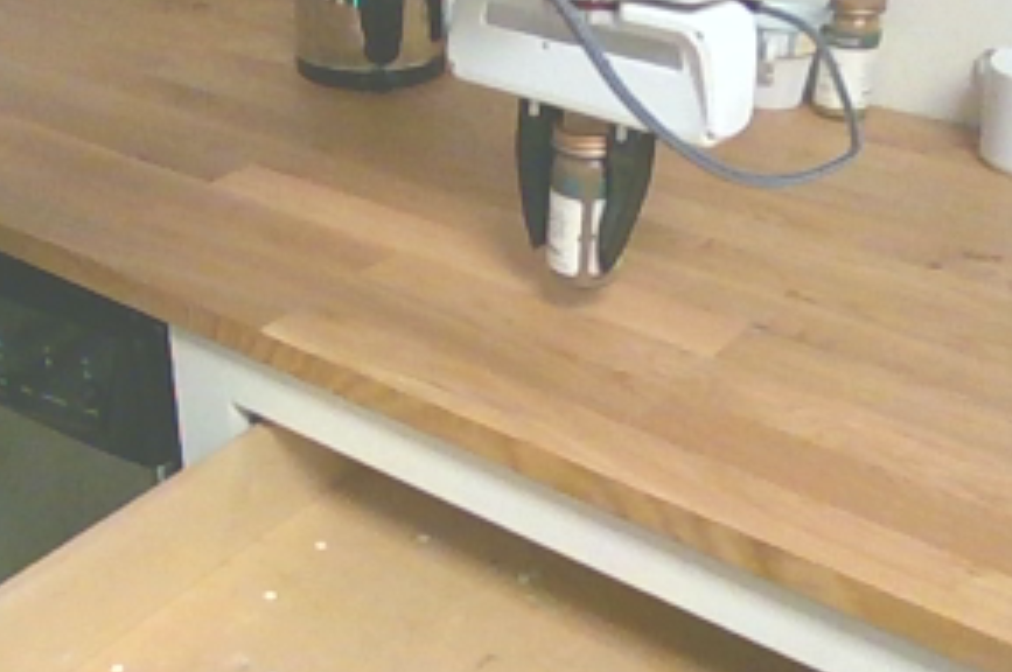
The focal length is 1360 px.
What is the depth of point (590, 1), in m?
0.764
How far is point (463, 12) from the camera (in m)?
0.842
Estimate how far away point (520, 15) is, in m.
0.817
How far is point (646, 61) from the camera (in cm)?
76.4
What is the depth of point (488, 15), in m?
0.833
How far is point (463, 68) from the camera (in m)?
0.858
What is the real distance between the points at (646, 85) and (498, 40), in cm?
10.7
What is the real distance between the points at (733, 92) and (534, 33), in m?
0.132
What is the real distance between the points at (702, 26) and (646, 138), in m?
0.086
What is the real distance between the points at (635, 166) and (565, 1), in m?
0.106
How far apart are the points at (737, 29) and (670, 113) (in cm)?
5.8
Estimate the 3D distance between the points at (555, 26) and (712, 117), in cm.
11.6
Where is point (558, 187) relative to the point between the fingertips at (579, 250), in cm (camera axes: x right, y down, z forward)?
-1.4, -3.9, -0.6
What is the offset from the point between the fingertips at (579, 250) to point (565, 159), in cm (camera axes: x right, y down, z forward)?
-1.1, -5.6, -1.1
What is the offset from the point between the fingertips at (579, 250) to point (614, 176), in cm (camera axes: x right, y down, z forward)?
1.2, -3.8, -5.3
